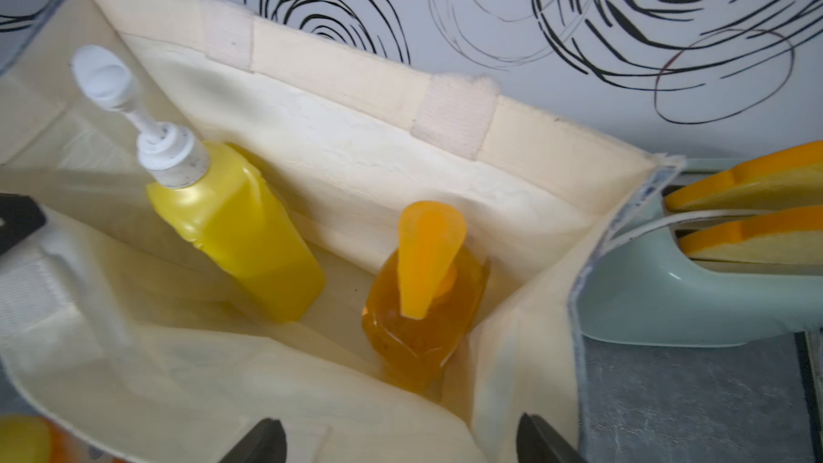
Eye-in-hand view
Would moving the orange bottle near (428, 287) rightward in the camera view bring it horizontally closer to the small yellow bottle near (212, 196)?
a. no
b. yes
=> a. no
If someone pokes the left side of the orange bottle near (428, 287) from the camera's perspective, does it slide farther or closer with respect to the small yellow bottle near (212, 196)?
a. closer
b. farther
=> b. farther
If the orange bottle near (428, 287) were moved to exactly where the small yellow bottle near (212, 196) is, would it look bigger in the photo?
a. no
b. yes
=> a. no
